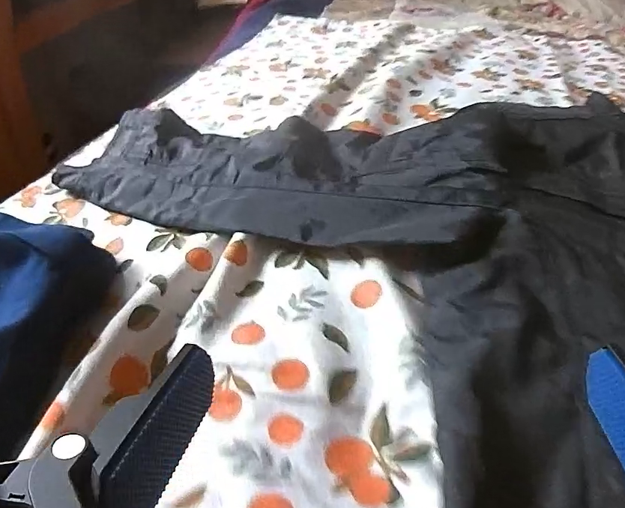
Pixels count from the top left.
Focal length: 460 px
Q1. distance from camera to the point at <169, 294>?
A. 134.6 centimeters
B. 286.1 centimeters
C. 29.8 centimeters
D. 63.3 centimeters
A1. C. 29.8 centimeters

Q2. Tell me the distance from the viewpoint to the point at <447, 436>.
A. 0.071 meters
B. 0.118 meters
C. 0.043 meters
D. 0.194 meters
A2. D. 0.194 meters

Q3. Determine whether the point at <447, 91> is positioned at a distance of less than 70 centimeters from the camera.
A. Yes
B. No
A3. A. Yes

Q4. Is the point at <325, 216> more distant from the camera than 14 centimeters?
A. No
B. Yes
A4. B. Yes

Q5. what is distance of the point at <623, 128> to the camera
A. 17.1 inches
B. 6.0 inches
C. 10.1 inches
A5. A. 17.1 inches

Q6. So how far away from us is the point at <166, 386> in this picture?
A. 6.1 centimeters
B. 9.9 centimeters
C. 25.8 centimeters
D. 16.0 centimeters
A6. B. 9.9 centimeters

